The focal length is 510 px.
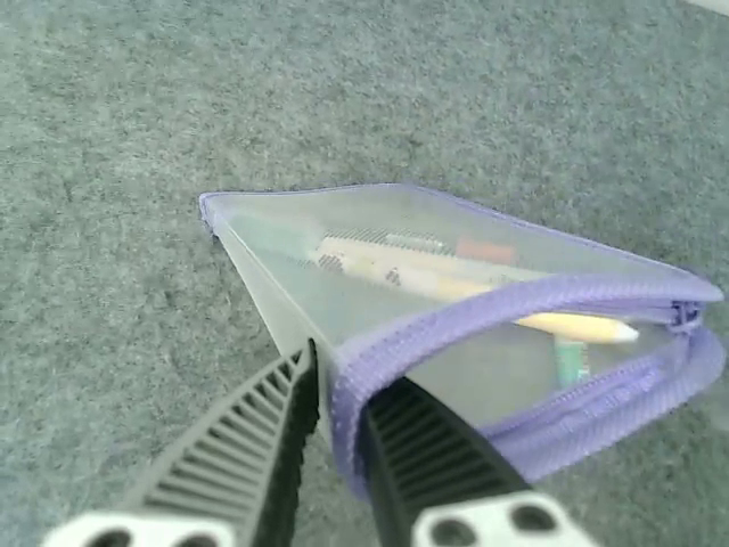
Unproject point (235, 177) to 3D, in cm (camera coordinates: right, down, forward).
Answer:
(-7.4, -5.7, 30.2)

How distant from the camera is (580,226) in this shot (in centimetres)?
36.6

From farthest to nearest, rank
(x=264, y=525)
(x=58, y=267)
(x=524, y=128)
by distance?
(x=524, y=128) > (x=58, y=267) > (x=264, y=525)

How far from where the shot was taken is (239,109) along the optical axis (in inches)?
12.34

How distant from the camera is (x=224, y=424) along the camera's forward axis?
0.099m

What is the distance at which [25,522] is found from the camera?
0.762 feet

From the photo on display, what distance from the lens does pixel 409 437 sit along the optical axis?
0.098 m

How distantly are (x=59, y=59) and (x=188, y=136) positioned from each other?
3.18 inches

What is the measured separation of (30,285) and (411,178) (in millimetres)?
224

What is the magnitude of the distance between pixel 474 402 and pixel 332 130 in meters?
0.187

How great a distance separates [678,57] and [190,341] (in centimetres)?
45.9

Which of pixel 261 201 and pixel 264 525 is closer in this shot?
pixel 264 525

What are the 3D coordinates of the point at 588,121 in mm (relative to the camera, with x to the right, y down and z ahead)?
(173, -117, 394)

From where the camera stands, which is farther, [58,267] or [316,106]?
[316,106]

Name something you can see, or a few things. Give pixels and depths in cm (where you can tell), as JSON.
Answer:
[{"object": "slider", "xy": [684, 313]}, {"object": "grey table", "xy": [114, 170], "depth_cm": 28.3}, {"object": "pouch", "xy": [342, 296]}, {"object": "woven zip band", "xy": [477, 313]}, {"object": "pale yellow pencil", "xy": [456, 285]}]

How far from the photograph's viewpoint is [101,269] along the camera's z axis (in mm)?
268

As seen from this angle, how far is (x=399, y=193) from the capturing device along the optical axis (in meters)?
0.322

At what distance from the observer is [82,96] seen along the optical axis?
11.33 inches
